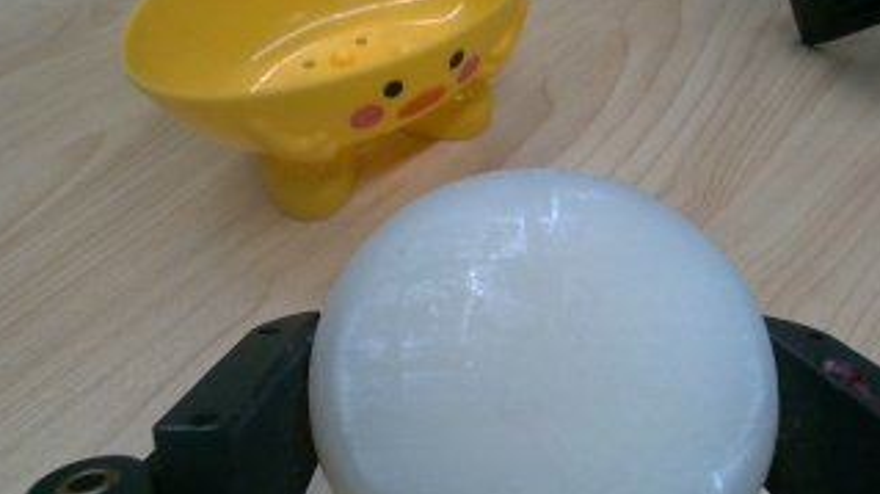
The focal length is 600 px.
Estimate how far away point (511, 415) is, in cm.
7.6
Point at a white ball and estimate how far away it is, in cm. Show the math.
Position in the image: (542, 373)
Opposite edges: (313, 397), (776, 397)
Apparent size = 776 - 313 = 463 px
Real size ≈ 6.2 cm
Distance from the camera = focal length * real size / apparent size = 600 * 6.2 / 463 = 8.0 cm
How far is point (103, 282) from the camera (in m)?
0.181
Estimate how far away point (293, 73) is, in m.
0.191
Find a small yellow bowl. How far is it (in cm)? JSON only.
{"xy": [271, 89], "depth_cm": 14.3}
